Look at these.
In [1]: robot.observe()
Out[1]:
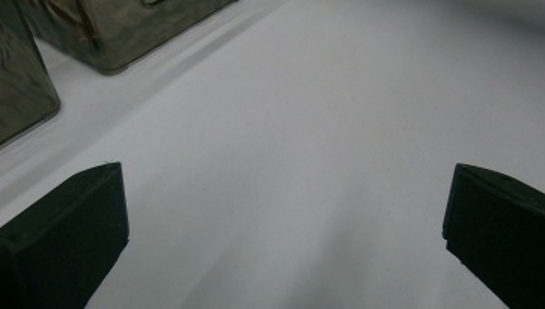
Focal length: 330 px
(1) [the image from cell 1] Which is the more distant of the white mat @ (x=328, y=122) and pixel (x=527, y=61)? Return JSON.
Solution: {"answer": "pixel (x=527, y=61)"}
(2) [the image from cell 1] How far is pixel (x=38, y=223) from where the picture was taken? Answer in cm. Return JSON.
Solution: {"answer_cm": 5.9}
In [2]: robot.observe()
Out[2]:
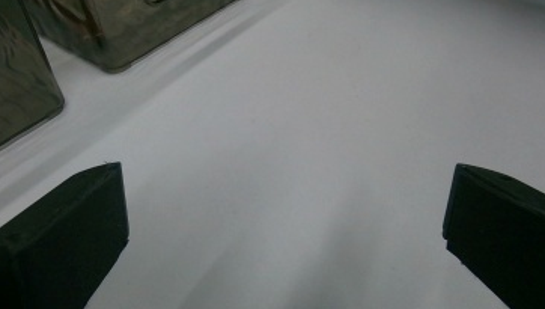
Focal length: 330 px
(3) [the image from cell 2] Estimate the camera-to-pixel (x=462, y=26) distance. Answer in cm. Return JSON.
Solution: {"answer_cm": 29.1}
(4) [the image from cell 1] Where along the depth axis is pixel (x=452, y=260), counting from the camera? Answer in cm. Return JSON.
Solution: {"answer_cm": 14.9}
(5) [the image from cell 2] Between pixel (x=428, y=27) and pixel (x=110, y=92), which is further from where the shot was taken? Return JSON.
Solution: {"answer": "pixel (x=428, y=27)"}
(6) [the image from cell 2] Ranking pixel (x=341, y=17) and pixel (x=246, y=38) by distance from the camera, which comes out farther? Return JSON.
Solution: {"answer": "pixel (x=341, y=17)"}
